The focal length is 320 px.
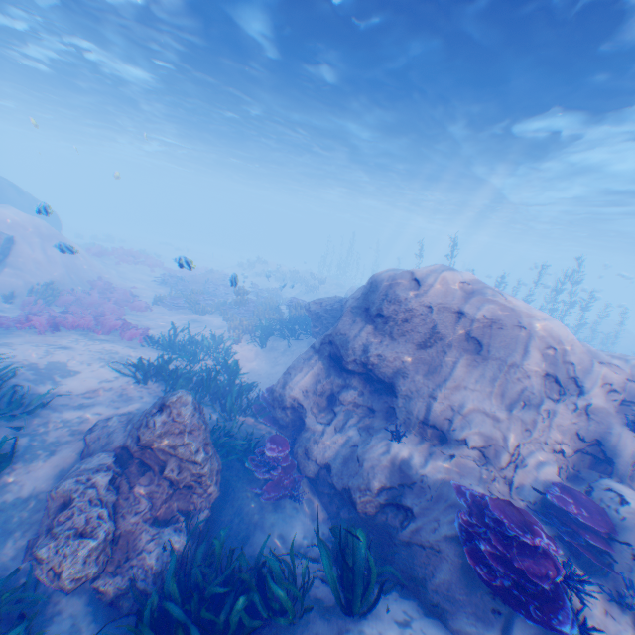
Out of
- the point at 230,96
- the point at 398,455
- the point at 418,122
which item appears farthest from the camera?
the point at 230,96

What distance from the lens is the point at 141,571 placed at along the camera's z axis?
17.2 ft

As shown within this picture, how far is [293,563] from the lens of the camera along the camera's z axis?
525 centimetres

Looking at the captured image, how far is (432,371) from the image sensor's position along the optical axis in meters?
8.08

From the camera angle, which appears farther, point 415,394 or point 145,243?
point 145,243

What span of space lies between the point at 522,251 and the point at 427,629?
82006 millimetres

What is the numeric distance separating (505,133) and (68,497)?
21134 millimetres

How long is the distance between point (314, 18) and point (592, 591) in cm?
1592

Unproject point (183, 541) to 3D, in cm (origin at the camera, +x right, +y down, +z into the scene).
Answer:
(-248, 412, 585)

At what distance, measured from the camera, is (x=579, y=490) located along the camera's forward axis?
6.16 m

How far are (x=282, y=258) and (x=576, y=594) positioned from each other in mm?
76564

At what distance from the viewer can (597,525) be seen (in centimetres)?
542

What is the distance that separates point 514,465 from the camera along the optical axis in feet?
21.8

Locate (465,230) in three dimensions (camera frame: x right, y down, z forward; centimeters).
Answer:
(2612, -1529, 5591)

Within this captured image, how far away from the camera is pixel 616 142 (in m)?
14.5

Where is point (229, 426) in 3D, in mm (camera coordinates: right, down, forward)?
(-2647, 3275, 9570)

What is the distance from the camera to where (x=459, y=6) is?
886 centimetres

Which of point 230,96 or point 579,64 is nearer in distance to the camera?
point 579,64

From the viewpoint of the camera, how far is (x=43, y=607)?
16.1 ft

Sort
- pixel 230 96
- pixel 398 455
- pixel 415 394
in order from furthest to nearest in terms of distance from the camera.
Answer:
1. pixel 230 96
2. pixel 415 394
3. pixel 398 455

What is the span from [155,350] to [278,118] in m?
16.5

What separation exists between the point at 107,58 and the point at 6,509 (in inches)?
835

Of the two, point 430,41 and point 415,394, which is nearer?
point 415,394
